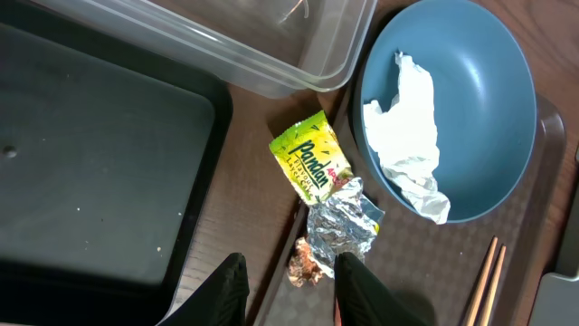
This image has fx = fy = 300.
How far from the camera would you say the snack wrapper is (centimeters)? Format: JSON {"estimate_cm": 24.8}
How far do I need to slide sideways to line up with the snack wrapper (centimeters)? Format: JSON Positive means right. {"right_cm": 1.8}
